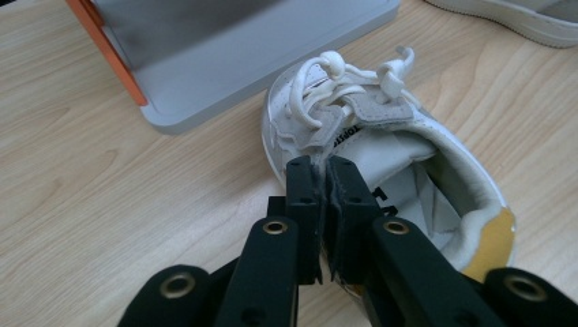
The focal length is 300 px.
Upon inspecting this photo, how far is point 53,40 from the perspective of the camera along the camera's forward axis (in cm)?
27.8

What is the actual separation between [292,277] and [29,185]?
0.790 ft

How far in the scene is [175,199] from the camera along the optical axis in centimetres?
19.9

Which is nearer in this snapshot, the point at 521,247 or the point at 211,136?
the point at 521,247

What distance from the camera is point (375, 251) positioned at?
0.069 meters

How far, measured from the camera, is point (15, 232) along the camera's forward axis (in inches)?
7.66

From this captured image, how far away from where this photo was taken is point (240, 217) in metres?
0.191

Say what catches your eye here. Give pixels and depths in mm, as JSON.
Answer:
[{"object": "grey shelf rack", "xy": [205, 41], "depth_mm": 253}, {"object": "white sneaker", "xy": [355, 116], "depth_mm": 137}]

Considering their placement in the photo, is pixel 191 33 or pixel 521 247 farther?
pixel 191 33

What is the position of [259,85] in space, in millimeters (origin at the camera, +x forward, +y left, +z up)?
(233, 23, 62)

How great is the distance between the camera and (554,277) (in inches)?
6.52

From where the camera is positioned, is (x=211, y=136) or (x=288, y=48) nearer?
(x=211, y=136)

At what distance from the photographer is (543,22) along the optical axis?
0.228m

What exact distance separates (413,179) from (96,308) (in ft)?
0.647

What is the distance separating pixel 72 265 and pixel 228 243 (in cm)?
9.8

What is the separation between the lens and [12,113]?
24.0 cm

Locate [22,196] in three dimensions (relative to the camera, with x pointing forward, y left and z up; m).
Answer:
(0.206, 0.187, -0.023)

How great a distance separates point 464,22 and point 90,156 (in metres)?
0.327
